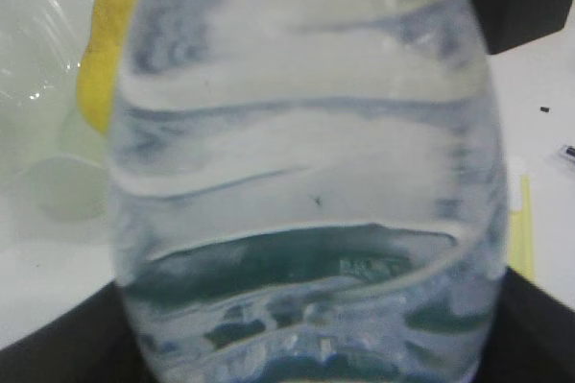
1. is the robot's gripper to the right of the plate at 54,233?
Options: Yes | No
Yes
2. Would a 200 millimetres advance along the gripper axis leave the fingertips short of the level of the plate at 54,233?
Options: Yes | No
No
